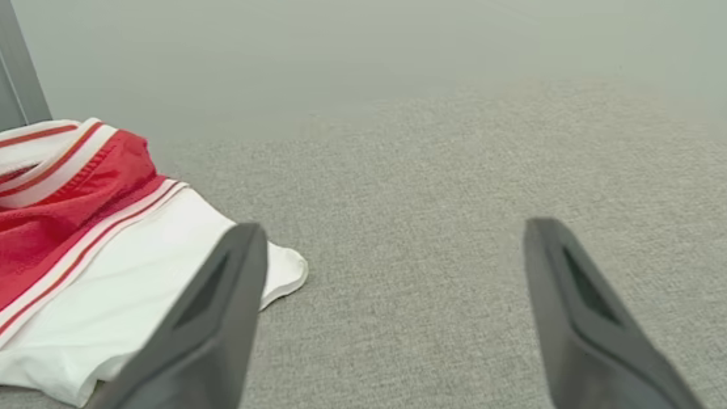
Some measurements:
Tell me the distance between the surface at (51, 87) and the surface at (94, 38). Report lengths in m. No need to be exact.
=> 0.08 m.
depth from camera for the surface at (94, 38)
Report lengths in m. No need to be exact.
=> 0.75 m.
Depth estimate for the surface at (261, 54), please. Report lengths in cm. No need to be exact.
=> 79 cm.
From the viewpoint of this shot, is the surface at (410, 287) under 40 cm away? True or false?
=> True.
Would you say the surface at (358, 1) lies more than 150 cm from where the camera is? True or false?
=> False.
